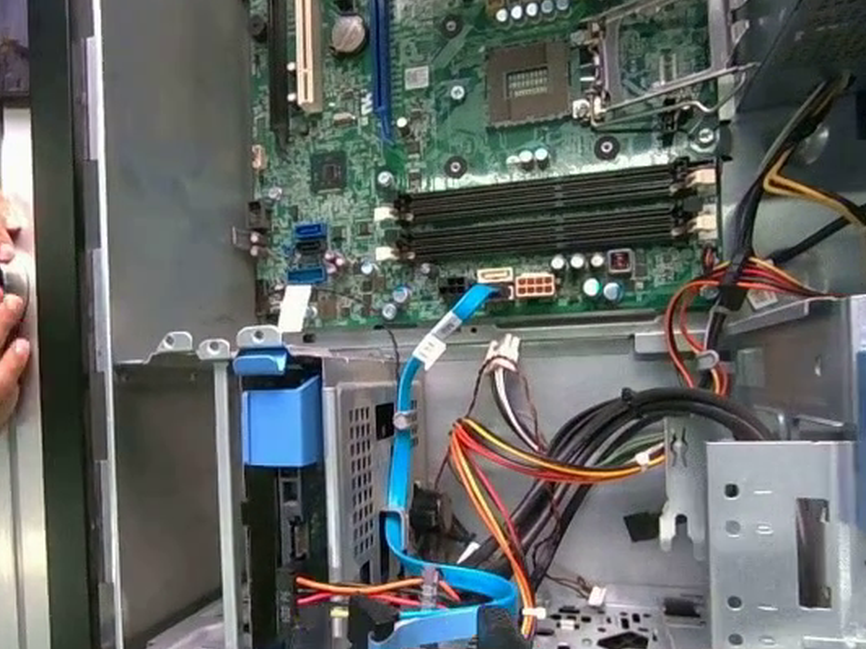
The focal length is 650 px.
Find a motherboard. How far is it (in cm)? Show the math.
Position in the image: (435, 153)
Edge pixels: (253, 156), (717, 156)
Apparent size = 717 - 253 = 464 px
Actual size ≈ 24.3 cm
Distance from the camera = focal length * actual size / apparent size = 650 * 24.3 / 464 = 34.0 cm
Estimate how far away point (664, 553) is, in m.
0.326
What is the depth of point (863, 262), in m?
0.290
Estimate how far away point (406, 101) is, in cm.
34.9
